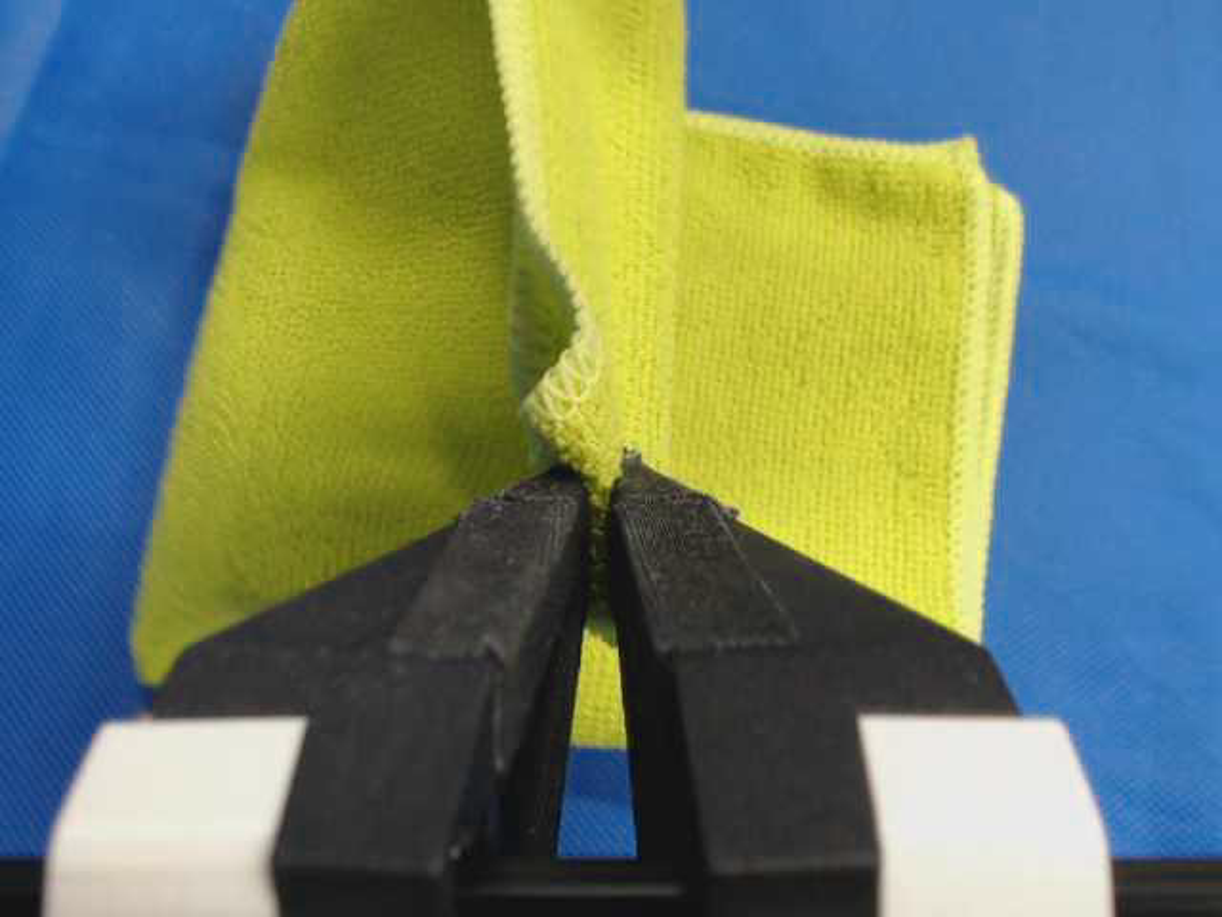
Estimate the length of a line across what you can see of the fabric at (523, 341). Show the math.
Physical size ≈ 13.0 cm
Edges: (199, 341), (1009, 341)
Apparent size = 1009 − 199 = 810 px
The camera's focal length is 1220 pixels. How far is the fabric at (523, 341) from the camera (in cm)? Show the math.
Distance from the camera = focal length × physical size ÷ apparent size = 1220 × 13.0 ÷ 810 = 19.6 cm
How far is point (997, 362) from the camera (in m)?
0.198
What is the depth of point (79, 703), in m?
0.187
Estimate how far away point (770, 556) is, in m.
0.103
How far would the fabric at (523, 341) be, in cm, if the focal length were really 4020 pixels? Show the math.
Distance from the camera = focal length × physical size ÷ apparent size = 4020 × 13.0 ÷ 810 = 64.5 cm
